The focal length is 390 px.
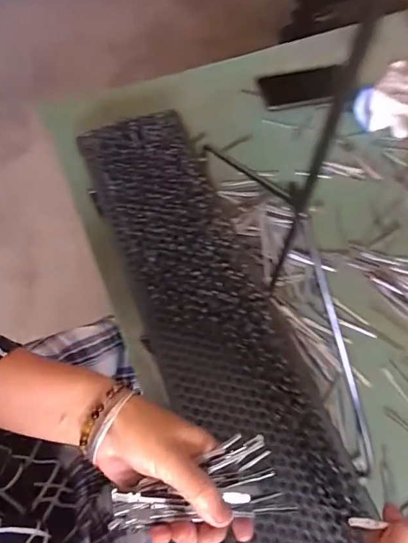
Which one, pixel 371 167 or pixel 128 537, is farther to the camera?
pixel 371 167

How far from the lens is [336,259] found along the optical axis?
1.791 ft

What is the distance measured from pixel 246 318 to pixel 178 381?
0.099 meters

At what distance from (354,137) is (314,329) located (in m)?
0.350

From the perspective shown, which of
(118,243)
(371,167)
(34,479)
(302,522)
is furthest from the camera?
(371,167)

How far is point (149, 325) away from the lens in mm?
433

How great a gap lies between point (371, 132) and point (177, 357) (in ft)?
1.634

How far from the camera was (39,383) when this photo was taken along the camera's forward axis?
302 millimetres

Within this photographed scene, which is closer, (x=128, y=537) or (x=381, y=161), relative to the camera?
(x=128, y=537)

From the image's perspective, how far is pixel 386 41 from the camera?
2.521 feet

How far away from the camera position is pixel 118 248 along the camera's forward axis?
492 millimetres

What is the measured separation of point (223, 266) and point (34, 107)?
141.6 cm

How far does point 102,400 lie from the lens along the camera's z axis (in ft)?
0.937

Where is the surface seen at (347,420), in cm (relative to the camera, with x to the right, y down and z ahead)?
(17.0, 17.7, 44.5)

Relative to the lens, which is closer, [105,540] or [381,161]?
[105,540]

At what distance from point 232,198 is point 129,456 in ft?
1.333

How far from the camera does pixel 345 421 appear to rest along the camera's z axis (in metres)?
0.444

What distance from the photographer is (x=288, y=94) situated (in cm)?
67.9

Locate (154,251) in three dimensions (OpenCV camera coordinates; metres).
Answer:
(-0.055, -0.021, 0.461)

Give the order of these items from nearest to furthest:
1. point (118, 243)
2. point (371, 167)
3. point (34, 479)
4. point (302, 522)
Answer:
point (302, 522), point (34, 479), point (118, 243), point (371, 167)

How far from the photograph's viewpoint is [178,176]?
507 millimetres

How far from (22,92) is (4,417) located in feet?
5.242

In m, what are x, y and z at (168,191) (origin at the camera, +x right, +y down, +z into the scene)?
(-0.042, -0.095, 0.493)
